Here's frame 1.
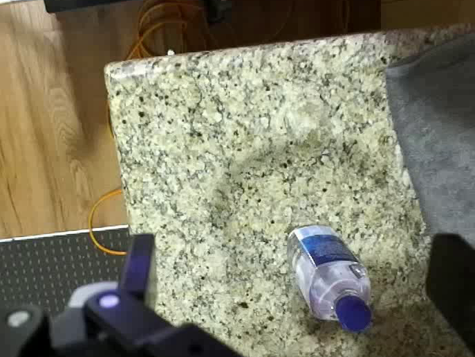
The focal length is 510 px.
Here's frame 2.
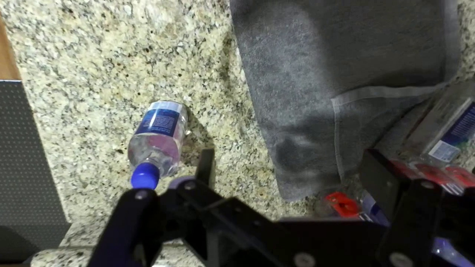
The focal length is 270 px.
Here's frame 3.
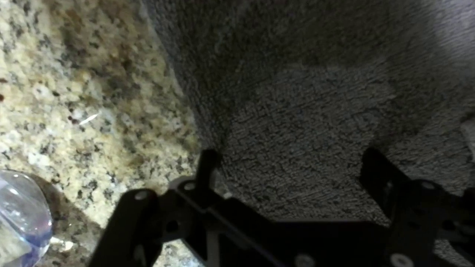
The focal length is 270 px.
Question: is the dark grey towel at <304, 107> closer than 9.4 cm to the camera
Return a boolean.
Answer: false

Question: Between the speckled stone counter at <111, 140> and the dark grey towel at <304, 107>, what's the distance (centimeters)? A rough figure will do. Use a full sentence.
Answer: The estimated distance from the dark grey towel at <304, 107> to the speckled stone counter at <111, 140> is 12 cm.

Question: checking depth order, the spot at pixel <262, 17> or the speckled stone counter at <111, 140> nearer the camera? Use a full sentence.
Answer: In this photo, of the spot at pixel <262, 17> and the speckled stone counter at <111, 140>, the one closer to the camera is the spot at pixel <262, 17>.

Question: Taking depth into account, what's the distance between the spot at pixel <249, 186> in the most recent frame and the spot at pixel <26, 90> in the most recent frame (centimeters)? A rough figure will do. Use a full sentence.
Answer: The spot at pixel <26, 90> in the most recent frame lies at a distance from the spot at pixel <249, 186> in the most recent frame of about 14 cm.

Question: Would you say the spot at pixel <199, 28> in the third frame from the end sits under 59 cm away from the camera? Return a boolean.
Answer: false

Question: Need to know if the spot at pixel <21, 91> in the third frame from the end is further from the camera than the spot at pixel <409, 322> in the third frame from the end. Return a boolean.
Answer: true

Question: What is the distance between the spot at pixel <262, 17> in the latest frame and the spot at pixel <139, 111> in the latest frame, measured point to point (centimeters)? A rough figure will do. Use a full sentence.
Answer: The vector from the spot at pixel <262, 17> in the latest frame to the spot at pixel <139, 111> in the latest frame has a length of 9 cm.

